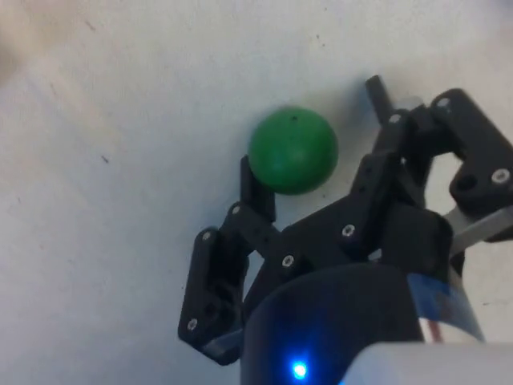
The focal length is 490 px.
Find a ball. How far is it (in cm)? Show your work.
Location: (293, 150)
Opposite edges: (266, 187), (319, 116)
Size in pixels = sqrt((319 - 266)^2 + (187 - 116)^2) = 89 px
True size ≈ 4.2 cm
Depth = focal length * true size / size in pixels = 490 * 4.2 / 89 = 23.1 cm
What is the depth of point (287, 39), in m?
0.23
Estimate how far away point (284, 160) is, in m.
0.22
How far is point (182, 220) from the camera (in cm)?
29.0
